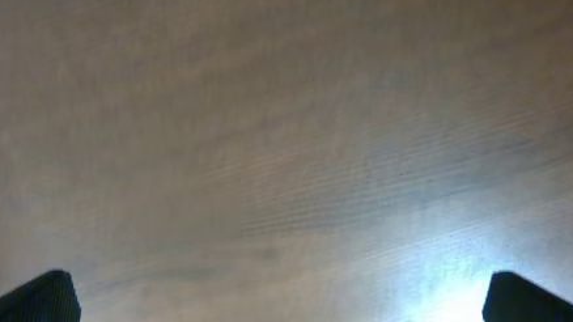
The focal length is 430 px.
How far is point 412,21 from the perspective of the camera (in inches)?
10.52

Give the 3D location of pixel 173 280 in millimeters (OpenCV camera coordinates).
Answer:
(-80, 84, 303)

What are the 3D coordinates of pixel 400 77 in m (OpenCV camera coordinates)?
(0.074, -0.054, 0.274)

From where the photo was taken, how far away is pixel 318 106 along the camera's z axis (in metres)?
0.279

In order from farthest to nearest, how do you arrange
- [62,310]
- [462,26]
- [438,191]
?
[438,191], [462,26], [62,310]

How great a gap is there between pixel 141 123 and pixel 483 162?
0.754ft

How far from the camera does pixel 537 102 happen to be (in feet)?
0.908

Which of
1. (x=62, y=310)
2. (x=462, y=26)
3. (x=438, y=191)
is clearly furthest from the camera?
(x=438, y=191)

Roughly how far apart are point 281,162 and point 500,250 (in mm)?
162

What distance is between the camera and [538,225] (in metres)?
0.293

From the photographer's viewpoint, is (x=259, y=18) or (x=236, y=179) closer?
(x=259, y=18)

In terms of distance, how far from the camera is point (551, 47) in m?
0.270

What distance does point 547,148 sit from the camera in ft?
0.927

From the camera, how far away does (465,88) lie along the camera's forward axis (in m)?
0.275

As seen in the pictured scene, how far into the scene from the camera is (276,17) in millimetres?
268

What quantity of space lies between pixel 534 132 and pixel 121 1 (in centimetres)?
28.4

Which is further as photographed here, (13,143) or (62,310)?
(13,143)

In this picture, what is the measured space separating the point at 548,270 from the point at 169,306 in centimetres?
26.7

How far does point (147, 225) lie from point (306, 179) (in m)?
0.115

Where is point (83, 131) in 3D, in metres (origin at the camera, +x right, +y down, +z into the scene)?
(-0.138, -0.020, 0.283)

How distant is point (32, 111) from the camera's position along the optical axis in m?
0.281

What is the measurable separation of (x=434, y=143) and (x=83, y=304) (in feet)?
0.891
